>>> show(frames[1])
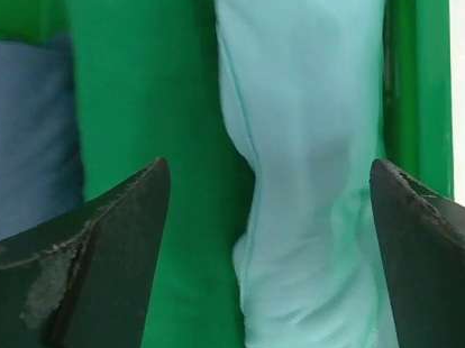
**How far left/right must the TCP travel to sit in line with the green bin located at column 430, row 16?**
Right 0.065 m.

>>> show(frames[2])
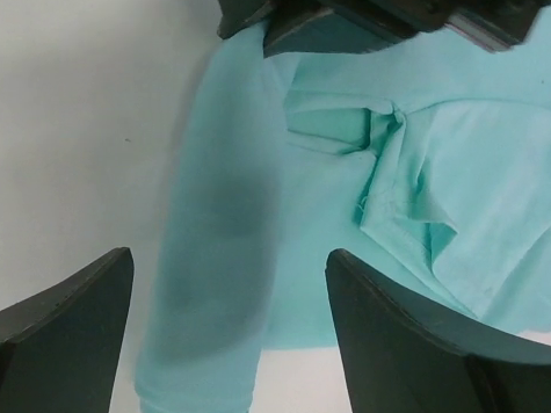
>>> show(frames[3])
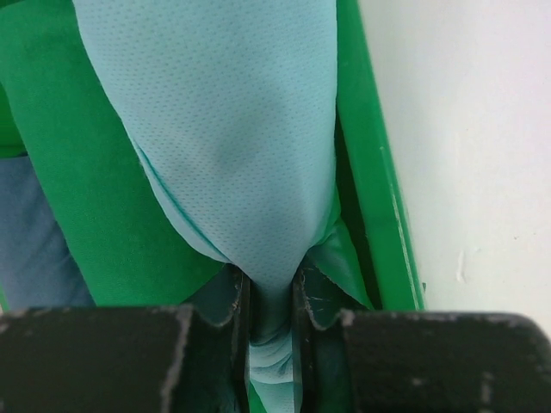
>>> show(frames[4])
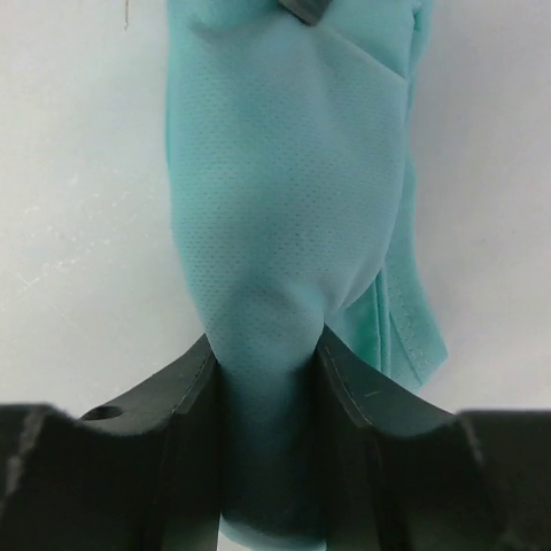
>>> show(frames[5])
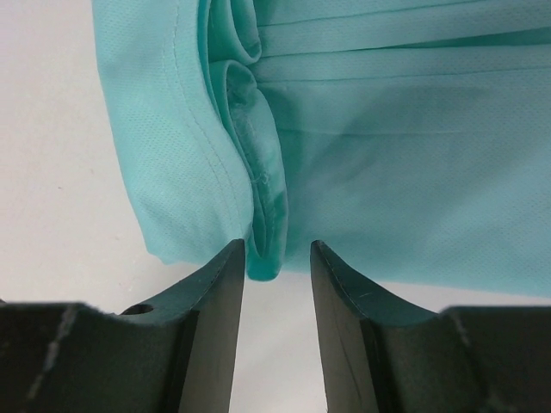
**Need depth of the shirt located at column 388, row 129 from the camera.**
0.151 m.

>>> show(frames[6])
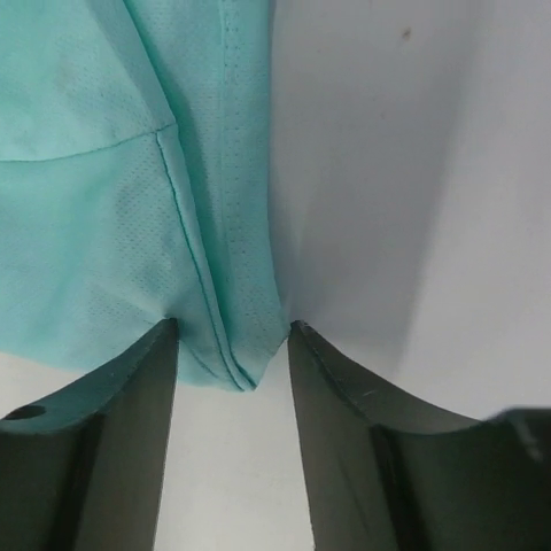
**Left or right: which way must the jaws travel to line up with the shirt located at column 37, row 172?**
Left.

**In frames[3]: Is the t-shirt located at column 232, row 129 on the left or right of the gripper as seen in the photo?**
Left.

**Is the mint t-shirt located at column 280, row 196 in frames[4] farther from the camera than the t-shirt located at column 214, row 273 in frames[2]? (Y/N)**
N.

